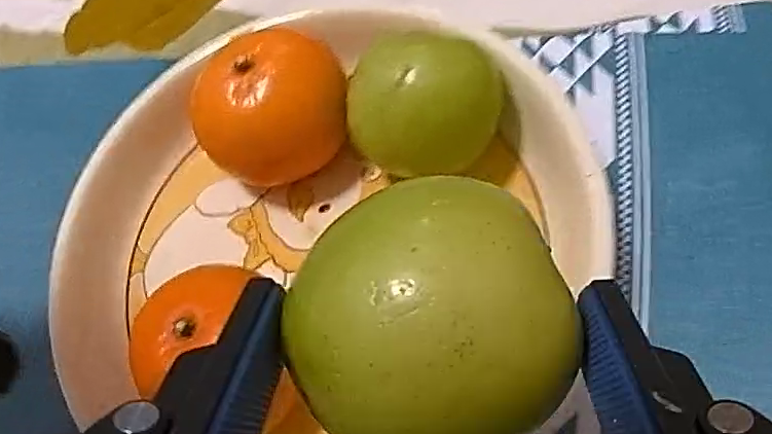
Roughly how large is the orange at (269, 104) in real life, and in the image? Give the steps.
Real size ≈ 5.5 cm
Edges: (251, 32), (289, 182)
Apparent size = √((289 - 251)² + (182 - 32)²) = 155 px
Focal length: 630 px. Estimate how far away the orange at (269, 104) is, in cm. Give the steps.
Depth = focal length · real size / apparent size = 630 · 5.5 / 155 = 22.4 cm
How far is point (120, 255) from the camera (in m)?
0.23
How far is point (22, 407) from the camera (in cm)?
21.1
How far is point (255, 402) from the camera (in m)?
0.09
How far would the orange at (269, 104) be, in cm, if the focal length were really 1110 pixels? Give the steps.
Depth = focal length · real size / apparent size = 1110 · 5.5 / 155 = 39.4 cm
